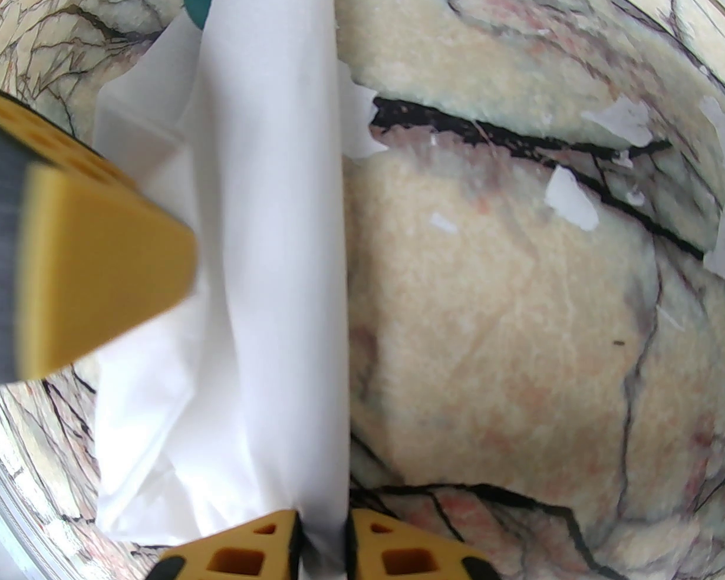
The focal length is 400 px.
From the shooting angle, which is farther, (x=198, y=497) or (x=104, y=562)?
(x=104, y=562)

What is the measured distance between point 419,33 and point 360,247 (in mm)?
60

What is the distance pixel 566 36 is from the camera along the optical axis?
76 mm

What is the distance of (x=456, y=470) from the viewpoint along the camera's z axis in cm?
8.6

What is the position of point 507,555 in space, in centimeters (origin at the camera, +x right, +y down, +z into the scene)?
(4.1, 7.1, 8.2)

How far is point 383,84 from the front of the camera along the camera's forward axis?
0.290 ft

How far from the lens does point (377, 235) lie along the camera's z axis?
0.294 ft

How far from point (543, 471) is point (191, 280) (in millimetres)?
92

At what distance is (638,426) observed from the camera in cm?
7.4

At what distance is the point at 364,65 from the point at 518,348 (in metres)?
0.078

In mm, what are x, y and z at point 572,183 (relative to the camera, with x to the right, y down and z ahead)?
(49, -24, 79)

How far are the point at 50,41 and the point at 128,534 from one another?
253 mm

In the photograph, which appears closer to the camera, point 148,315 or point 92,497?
point 148,315

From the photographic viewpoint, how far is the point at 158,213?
0.204 feet

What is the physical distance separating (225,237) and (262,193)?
13 millimetres

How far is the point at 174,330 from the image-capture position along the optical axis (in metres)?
0.088

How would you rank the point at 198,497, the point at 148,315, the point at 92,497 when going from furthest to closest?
the point at 92,497, the point at 198,497, the point at 148,315

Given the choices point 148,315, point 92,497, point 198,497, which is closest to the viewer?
point 148,315

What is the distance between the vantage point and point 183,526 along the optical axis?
0.097 metres

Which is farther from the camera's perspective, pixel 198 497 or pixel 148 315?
pixel 198 497

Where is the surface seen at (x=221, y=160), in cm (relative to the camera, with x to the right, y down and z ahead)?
(-3.0, -2.9, 8.0)

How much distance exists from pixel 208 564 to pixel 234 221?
7.0cm

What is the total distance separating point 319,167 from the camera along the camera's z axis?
76mm
